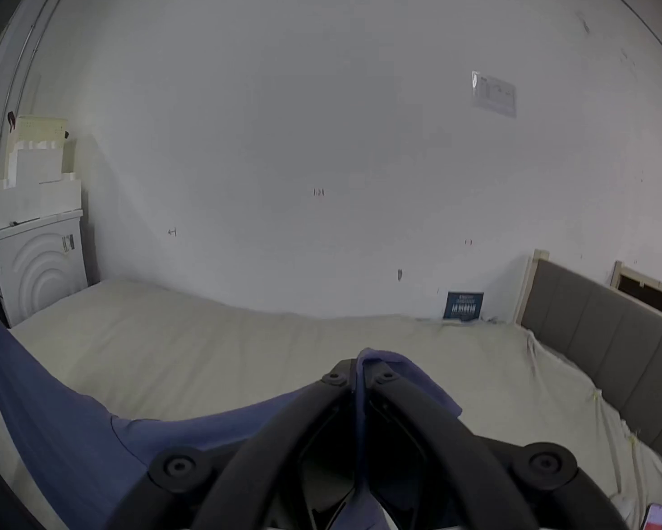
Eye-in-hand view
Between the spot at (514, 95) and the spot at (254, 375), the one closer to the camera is the spot at (254, 375).
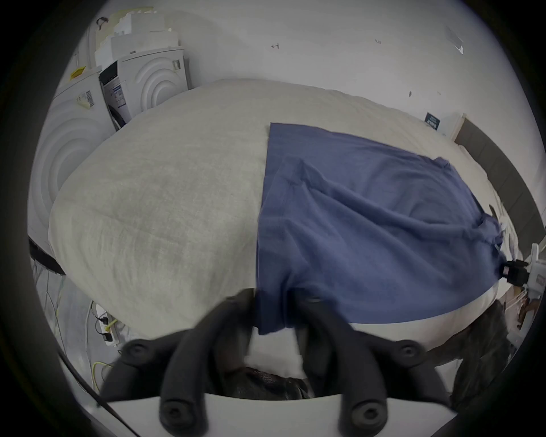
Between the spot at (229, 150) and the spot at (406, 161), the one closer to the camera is the spot at (229, 150).
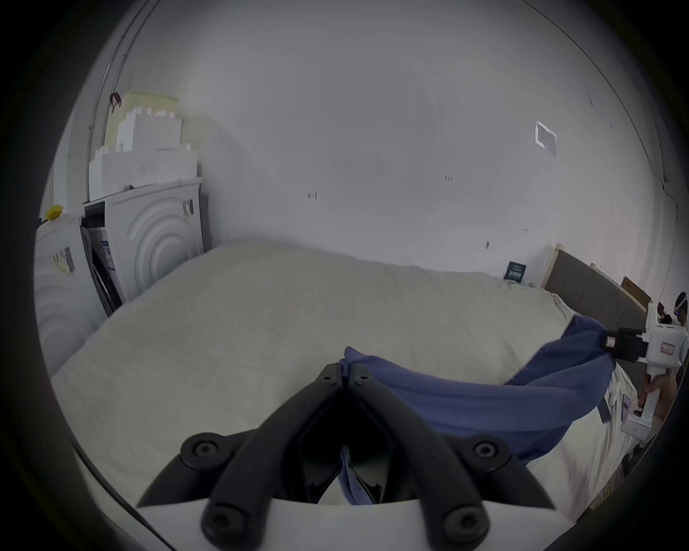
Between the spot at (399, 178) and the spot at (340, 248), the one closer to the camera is the spot at (399, 178).
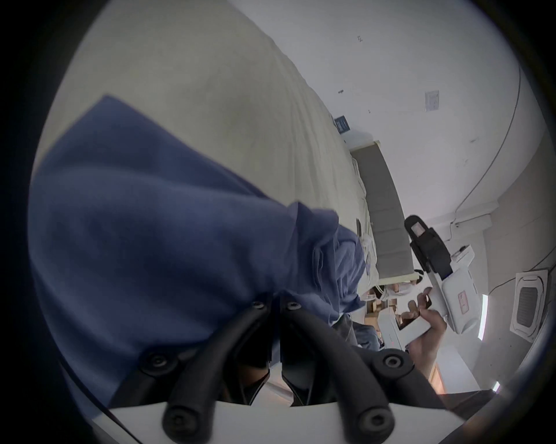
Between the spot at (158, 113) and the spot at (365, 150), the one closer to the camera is the spot at (158, 113).
